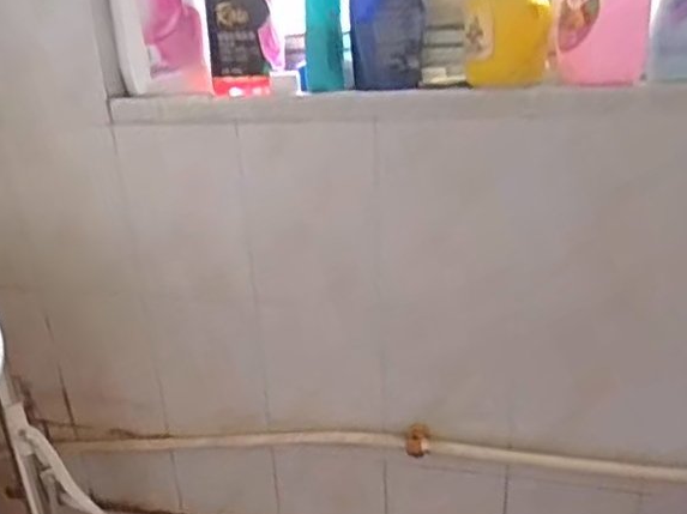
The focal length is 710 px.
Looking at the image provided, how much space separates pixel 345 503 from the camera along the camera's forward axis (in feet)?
2.916

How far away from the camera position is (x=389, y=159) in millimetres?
756

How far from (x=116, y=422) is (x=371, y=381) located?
364 mm

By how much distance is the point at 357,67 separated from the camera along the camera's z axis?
0.791m

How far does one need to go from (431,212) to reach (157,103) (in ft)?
1.034

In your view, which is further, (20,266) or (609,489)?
(20,266)

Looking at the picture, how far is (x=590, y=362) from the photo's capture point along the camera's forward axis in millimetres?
774

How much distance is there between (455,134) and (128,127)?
35.8 cm

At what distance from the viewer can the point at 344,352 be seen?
846 millimetres

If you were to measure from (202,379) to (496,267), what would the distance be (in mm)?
393

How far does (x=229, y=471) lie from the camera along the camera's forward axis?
0.932 m

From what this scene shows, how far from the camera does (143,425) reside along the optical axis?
0.944 metres

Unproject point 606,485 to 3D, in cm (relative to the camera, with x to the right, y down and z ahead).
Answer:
(30.8, 27.0, 79.9)

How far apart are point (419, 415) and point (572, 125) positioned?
36.3cm

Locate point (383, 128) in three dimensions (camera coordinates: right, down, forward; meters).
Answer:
(0.039, -0.120, 0.745)

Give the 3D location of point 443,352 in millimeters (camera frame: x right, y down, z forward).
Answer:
(115, 115, 821)

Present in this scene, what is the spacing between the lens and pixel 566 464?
808 millimetres

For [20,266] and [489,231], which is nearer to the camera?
[489,231]

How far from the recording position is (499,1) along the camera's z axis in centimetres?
67.0

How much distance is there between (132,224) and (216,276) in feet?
0.376

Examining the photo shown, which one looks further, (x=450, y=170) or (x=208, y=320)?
(x=208, y=320)
